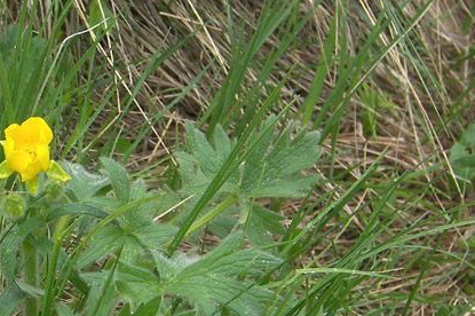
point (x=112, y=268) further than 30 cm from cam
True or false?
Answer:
true
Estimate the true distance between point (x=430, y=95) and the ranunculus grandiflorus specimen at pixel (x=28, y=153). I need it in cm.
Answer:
39.3 cm
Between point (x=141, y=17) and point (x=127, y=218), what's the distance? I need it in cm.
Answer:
30.1 cm
